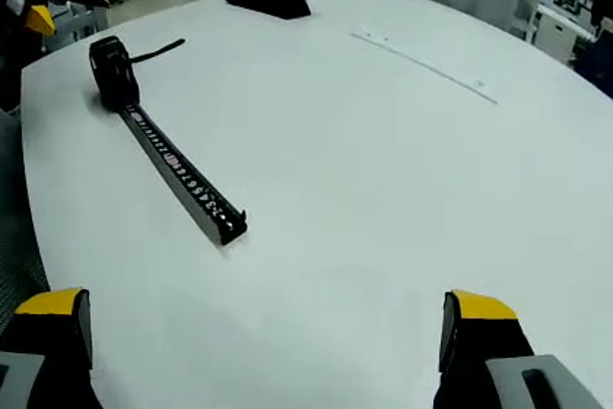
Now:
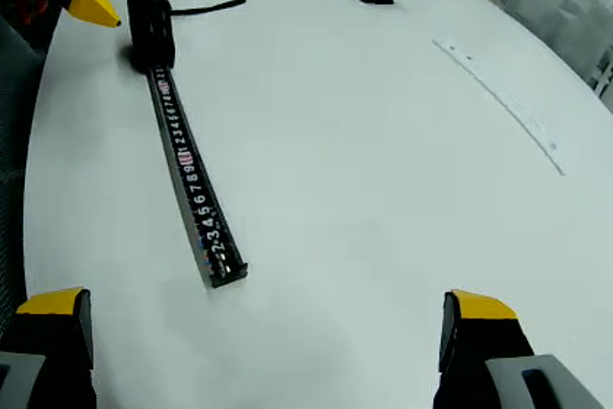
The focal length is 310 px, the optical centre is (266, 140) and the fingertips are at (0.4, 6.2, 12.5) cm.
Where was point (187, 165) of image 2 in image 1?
[175, 164]
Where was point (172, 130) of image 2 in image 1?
[154, 144]
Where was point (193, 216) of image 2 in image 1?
[192, 202]
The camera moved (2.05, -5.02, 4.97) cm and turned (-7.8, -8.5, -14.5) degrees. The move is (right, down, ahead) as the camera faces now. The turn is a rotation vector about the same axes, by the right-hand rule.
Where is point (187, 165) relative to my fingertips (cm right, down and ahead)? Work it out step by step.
In image 1: (175, 164)
Lens distortion: small
Without the rotation = (175, 164) rotated by (7.8, 8.5, 14.5) degrees = (225, 105)
Disparity in y = 105 - 165 = -60 px
Pixels from centre = 105 - 140 = -35 px
Depth = (focal length * move down - pixels from centre * move ahead) / disparity = (310 * (-5.02) - (-35) * 4.97) / (-60) = (-1556.2 - (-173.95)) / (-60) = -1382.25 / (-60) = 23.0 cm
Right of the camera ~ -6.0 cm
Down from the camera ~ 1.9 cm
From the fingertips = (right, down, depth) - fingertips = (-6.0, 1.9, 23.0) - (0.4, 6.2, 12.5) = (-6.4, -4.3, 10.5) cm
Between the fingers? no
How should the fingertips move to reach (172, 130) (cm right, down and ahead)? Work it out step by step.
In image 1: (154, 144)
Lens distortion: small
Without the rotation = (154, 144) rotated by (7.8, 8.5, 14.5) degrees = (210, 81)
Disparity in y = 81 - 130 = -49 px
Pixels from centre = 81 - 140 = -59 px
Depth = (focal length * move down - pixels from centre * move ahead) / disparity = (310 * (-5.02) - (-59) * 4.97) / (-49) = (-1556.2 - (-293.23)) / (-49) = -1262.97 / (-49) = 25.8 cm
Right of the camera ~ -8.1 cm
Down from the camera ~ -0.9 cm
From the fingertips = (right, down, depth) - fingertips = (-8.1, -0.9, 25.8) - (0.4, 6.2, 12.5) = (-8.5, -7.1, 13.3) cm
Between the fingers? no
